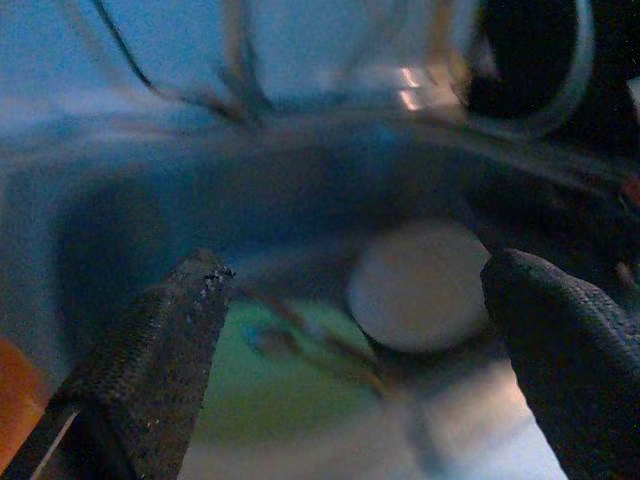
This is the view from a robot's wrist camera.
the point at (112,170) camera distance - 39.8 cm.
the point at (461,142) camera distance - 53.6 cm.
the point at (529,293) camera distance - 8.3 cm.
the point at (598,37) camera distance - 44.3 cm.
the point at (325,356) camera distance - 43.9 cm.
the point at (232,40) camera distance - 47.8 cm.
